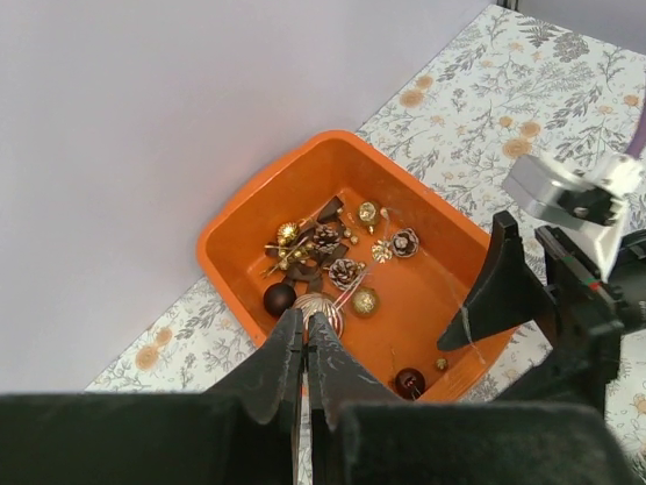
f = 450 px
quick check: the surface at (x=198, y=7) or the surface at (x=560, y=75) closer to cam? The surface at (x=198, y=7)
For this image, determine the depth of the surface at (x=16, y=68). Roughly 397 mm
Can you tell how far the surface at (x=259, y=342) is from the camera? Roughly 535 mm
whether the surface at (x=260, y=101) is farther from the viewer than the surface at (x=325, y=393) Yes
